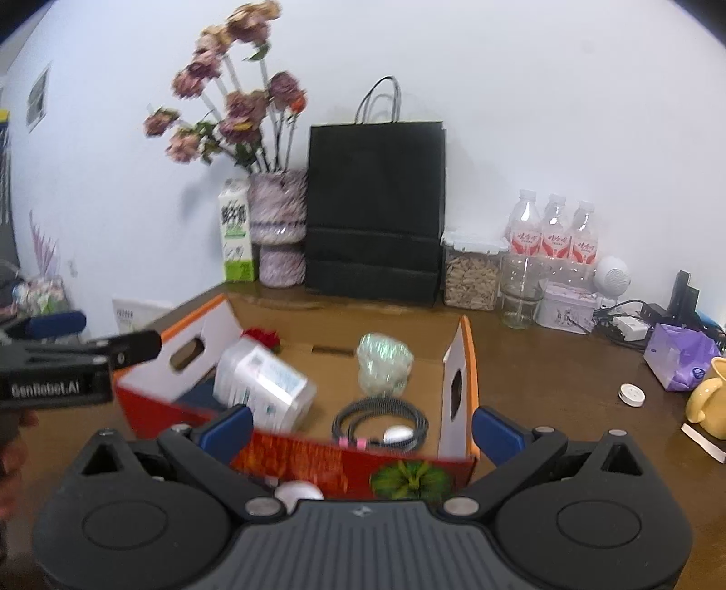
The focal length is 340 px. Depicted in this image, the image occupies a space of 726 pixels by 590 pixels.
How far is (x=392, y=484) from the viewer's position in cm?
22.0

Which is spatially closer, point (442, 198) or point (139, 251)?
point (442, 198)

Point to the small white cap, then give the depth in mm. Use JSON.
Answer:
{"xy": [632, 394], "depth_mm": 334}

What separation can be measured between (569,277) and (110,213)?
1.424m

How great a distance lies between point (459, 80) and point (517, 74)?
118 mm

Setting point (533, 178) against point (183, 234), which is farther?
point (183, 234)

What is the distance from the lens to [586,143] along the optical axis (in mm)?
479

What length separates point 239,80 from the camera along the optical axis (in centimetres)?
62.4

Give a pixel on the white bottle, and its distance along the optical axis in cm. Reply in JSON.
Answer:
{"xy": [263, 384], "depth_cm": 26.8}

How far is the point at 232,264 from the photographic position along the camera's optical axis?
72.6 cm

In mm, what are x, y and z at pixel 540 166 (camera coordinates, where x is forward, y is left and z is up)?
(536, -344, 314)

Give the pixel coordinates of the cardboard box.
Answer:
[463, 363]

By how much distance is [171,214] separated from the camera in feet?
2.798

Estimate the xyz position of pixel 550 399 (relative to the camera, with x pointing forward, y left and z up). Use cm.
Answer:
(35.6, -22.5, -8.6)

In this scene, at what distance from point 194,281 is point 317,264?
504 mm

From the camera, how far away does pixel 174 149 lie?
0.501 m

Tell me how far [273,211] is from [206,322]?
0.305 m

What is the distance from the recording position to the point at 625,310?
0.548m

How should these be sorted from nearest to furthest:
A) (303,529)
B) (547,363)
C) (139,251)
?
(303,529)
(547,363)
(139,251)

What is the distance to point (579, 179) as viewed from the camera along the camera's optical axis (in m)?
0.517
